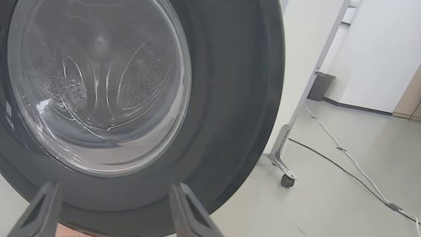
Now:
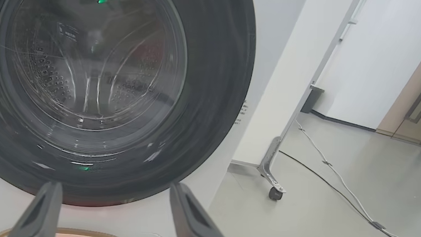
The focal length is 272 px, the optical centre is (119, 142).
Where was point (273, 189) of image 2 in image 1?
[284, 177]
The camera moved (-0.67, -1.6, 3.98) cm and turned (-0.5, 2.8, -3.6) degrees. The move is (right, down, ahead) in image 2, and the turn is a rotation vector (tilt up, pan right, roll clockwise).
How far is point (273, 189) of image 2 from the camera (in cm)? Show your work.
In image 1: (284, 177)
Lens distortion: small
Without the rotation = (284, 177) rotated by (0.5, -2.8, 3.6) degrees = (264, 183)
Parallax in x = 264 - 273 = -9 px, too small to triangulate
Depth by eye ≈ 91.3 cm
